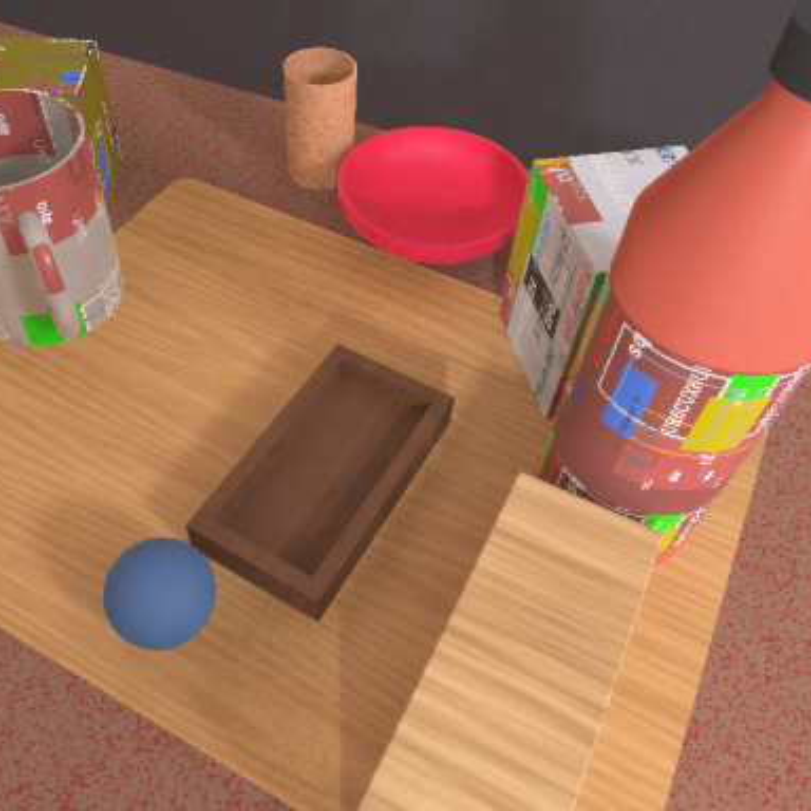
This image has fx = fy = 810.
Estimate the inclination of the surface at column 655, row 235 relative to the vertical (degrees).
Approximately 27 deg.
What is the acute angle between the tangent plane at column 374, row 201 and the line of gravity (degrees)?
Approximately 62 deg.
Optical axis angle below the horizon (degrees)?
Approximately 52 deg.
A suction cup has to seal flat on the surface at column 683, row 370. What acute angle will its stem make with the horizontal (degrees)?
Approximately 0 deg.
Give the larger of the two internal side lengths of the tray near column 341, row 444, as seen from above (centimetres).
Approximately 9.8 centimetres.
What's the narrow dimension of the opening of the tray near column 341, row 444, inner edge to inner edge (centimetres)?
Approximately 4.6 centimetres.
